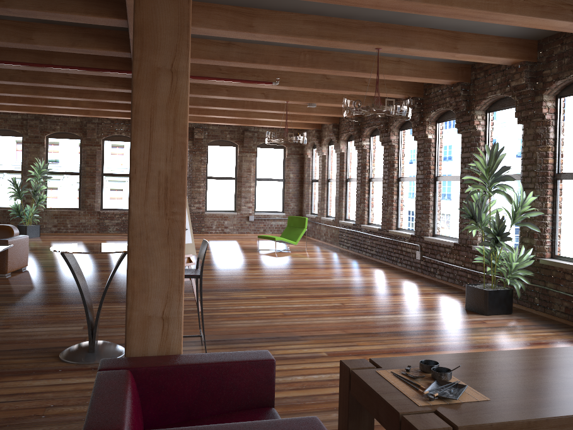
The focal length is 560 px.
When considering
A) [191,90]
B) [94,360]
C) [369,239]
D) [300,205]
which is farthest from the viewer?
[300,205]

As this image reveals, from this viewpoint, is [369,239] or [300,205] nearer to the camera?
[369,239]

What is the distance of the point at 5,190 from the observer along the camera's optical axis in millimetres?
15381

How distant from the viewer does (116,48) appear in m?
6.98

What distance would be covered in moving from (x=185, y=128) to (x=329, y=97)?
815 centimetres

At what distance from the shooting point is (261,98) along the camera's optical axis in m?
10.4

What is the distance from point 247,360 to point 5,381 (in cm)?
233

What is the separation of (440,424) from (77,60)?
771 cm

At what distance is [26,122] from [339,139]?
852cm

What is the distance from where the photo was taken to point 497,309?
6.75m

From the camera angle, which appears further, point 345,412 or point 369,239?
point 369,239

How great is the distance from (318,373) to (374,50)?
387 cm

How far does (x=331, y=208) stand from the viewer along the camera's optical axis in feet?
49.4

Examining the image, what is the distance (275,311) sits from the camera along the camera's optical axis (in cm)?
667

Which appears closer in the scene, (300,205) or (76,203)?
(76,203)

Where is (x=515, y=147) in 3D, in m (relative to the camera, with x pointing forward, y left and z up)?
(7.57, -3.15, 0.93)

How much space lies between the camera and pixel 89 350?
15.4ft

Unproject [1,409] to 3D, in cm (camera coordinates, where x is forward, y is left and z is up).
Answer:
(368, 183, -124)

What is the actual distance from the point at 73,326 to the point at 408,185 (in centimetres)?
684

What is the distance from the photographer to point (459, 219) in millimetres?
8583

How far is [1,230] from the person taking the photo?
30.1 feet

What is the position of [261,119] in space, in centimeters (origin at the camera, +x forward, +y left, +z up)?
(1358, 62, 233)

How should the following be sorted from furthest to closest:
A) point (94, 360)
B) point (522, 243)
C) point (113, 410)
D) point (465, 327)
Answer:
point (522, 243) > point (465, 327) > point (94, 360) > point (113, 410)
